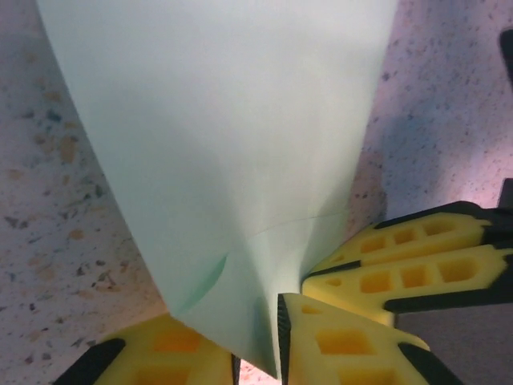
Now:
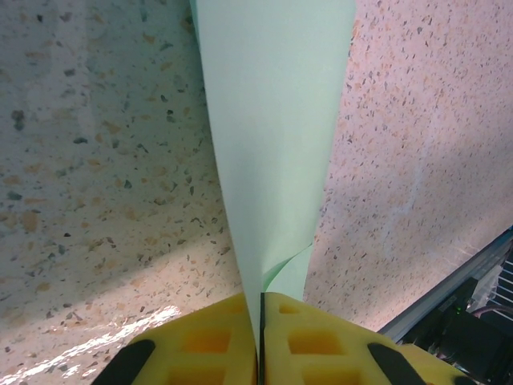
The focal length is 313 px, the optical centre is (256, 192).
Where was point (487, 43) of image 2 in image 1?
out of view
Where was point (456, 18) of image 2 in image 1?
out of view
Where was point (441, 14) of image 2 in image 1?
out of view
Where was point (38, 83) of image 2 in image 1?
out of view
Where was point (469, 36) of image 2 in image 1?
out of view
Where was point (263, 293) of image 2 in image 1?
on the gripper
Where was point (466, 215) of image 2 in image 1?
out of view
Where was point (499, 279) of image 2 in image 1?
out of view
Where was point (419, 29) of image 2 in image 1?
out of view
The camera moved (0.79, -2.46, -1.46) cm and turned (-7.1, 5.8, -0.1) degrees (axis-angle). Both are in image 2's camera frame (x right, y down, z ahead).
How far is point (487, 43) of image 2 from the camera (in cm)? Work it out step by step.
Match in image 1: out of view, so can't triangulate
Depth by eye ≈ 20.7 cm
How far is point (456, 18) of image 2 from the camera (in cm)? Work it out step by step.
Match in image 1: out of view, so can't triangulate
Depth by eye ≈ 17.0 cm
